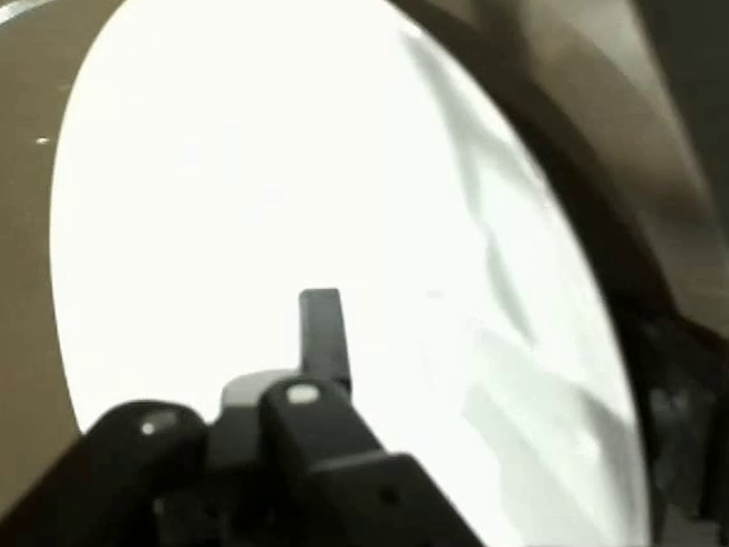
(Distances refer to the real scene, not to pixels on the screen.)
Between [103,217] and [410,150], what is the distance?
12.6 cm

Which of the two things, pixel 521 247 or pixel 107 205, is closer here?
pixel 521 247

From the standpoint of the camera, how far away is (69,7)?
289 millimetres

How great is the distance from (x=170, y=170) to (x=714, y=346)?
0.153 m

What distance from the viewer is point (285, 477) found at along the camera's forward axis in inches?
4.42

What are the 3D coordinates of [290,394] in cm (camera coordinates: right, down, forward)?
(-1.0, 1.6, 12.5)

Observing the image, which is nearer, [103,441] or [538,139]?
[103,441]

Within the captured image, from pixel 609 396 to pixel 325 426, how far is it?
0.063 meters

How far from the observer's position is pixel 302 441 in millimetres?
114

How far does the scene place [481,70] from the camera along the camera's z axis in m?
0.182

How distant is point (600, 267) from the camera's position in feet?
0.565

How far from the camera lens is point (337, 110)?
20.1cm

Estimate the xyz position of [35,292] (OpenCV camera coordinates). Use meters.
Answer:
(-0.124, 0.007, 0.350)

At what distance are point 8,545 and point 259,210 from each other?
0.147 m

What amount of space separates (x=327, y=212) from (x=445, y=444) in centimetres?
5.8

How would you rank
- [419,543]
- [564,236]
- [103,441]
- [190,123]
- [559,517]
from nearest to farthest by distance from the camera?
[419,543] < [103,441] < [564,236] < [559,517] < [190,123]

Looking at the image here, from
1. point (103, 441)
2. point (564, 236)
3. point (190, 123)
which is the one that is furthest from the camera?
point (190, 123)

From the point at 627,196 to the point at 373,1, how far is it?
5.9 centimetres

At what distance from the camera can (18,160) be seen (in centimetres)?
33.8

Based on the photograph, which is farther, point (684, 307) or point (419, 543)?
point (684, 307)

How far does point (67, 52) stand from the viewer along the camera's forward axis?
0.295 metres

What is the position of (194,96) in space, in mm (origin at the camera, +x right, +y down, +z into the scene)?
(-44, -45, 238)

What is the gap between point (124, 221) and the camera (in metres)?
0.276
